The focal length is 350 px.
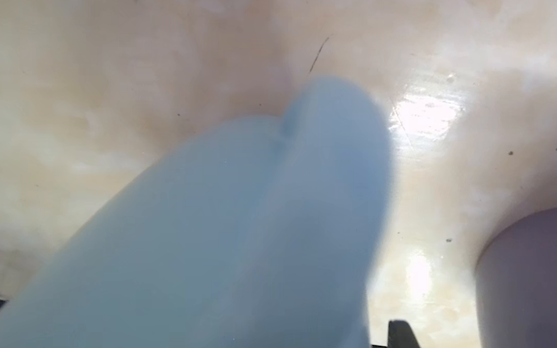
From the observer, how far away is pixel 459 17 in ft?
0.32

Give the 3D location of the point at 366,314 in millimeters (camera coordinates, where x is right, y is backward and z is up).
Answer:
(48, -184, -69)

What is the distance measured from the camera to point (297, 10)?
4.25 inches

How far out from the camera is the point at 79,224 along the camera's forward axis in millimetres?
184

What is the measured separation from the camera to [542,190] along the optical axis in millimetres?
124

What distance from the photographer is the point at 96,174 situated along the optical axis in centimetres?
16.4

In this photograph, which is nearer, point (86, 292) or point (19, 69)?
point (86, 292)

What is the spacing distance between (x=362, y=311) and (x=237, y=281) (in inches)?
3.70

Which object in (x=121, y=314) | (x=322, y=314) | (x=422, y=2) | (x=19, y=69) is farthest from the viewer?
(x=19, y=69)

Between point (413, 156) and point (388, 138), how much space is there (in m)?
0.01

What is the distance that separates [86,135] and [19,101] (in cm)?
2.3

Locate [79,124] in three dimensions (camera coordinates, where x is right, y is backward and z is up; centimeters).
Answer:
(-7.2, -15.0, 1.9)

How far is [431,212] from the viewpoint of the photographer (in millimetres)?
141

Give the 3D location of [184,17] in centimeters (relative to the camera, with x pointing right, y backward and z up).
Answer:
(-2.8, -11.8, 4.7)

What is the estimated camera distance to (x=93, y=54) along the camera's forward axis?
0.13 meters

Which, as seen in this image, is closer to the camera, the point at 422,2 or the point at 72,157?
the point at 422,2

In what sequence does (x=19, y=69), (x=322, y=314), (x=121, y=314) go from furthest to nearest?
(x=19, y=69) > (x=322, y=314) > (x=121, y=314)

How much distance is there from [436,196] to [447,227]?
1.8 cm

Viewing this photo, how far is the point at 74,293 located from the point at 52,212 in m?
0.12

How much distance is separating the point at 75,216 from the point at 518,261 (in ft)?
0.62

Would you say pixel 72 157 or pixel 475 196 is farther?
pixel 72 157

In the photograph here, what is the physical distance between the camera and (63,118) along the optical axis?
0.15 m

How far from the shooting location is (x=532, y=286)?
11.1 cm
